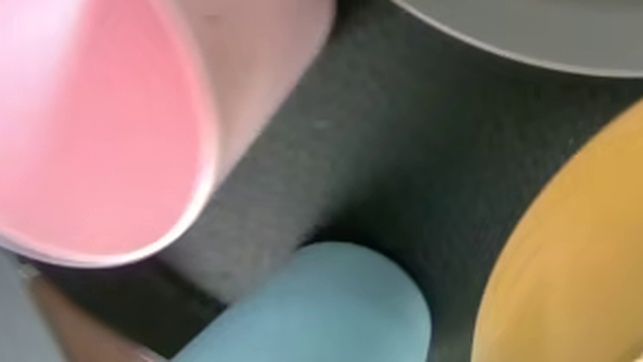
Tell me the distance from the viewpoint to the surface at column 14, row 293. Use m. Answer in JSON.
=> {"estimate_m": 0.309}
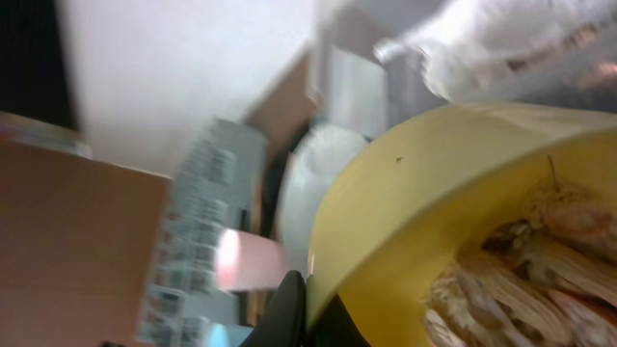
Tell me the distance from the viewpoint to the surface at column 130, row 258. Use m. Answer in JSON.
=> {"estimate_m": 1.083}
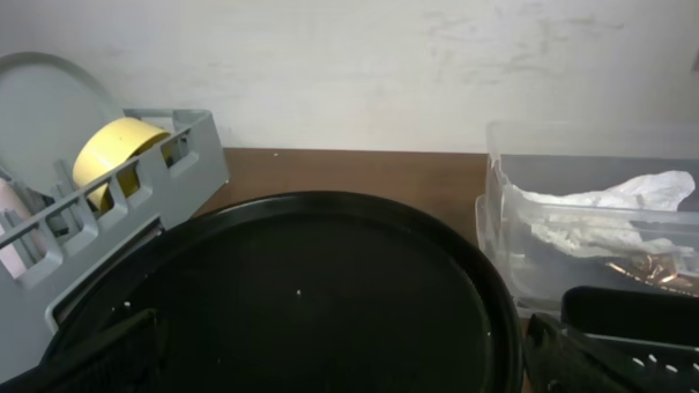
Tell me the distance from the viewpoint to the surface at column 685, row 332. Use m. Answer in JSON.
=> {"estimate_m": 0.276}
